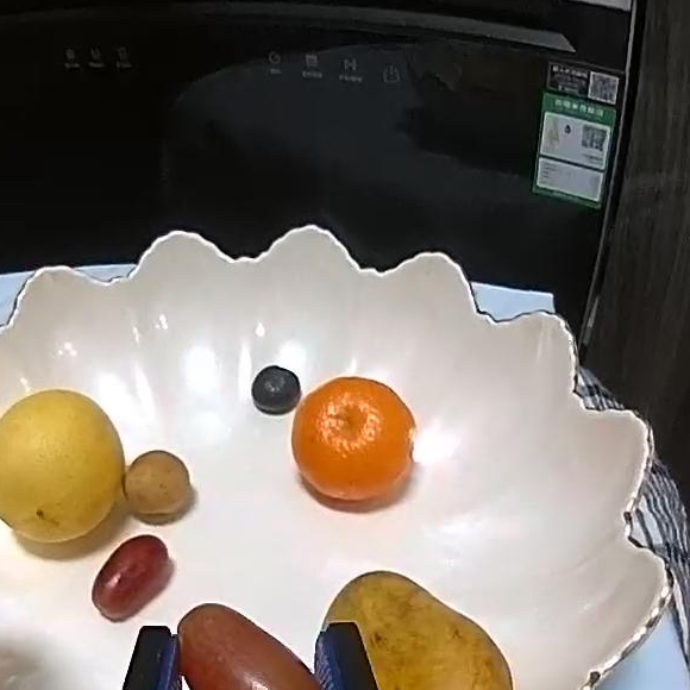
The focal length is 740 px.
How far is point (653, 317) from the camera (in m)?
0.415
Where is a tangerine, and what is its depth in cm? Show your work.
Location: (351, 439)
Edge pixels: (353, 376), (353, 508)
Span in the image = 508 - 376 = 132 px
True span ~ 5.0 cm
Distance from the camera = focal length * true span / span in the image = 740 * 5.0 / 132 = 28.0 cm
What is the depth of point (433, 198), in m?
0.453
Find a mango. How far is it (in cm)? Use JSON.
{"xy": [432, 665], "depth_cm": 18.2}
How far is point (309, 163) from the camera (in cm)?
48.7
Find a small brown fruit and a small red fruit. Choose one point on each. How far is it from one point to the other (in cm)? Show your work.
Small brown fruit: pixel (158, 483), depth ~ 27.5 cm
Small red fruit: pixel (131, 576), depth ~ 25.1 cm
Difference in the image plane ~ 3.2 cm
Depth difference = 27.5 - 25.1 = 2.4 cm
Total distance = sqrt(difference in the image plane**2 + depth difference**2) = sqrt(3.2**2 + 2.4**2) = 4.0 cm
